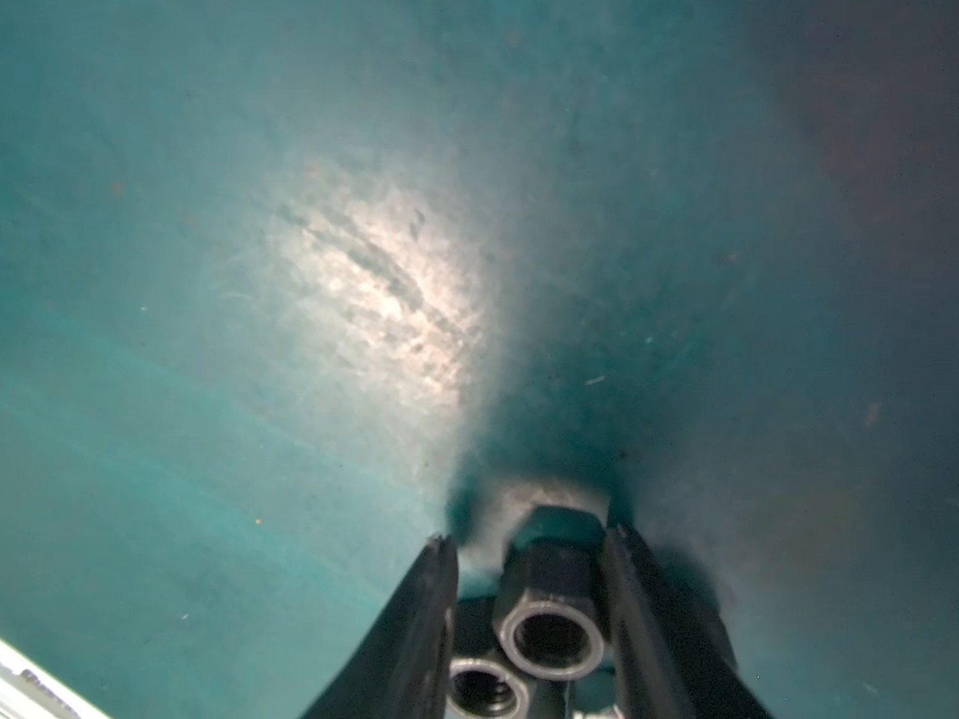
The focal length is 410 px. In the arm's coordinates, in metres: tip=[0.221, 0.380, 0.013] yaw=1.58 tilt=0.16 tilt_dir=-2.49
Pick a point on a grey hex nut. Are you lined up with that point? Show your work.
Grey hex nut: at (546, 614)
Spot straight below the gripper: (520, 576)
Offset right in the image ≈ 0.006 m
Offset up in the image ≈ 0.001 m
Image right, in the arm's axes = (cos(yaw), sin(yaw)) = (cos(1.58), sin(1.58)) = (-0.009, 1.000)
Image up, in the arm's axes = (-sin(yaw), cos(yaw)) = (-1.000, -0.009)
Move = offset right · image right + offset up · image up = 0.006 · (-0.009, 1.000) + 0.001 · (-1.000, -0.009) = (-0.001, 0.006) m
New position = tip + move = (0.221, 0.380) + (-0.001, 0.006) = (0.220, 0.386) m
Length of the move = √((-0.001)² + 0.006²) = 0.006 m
Lined up (within 0.02 m)? 0.006 < 0.02, so yes
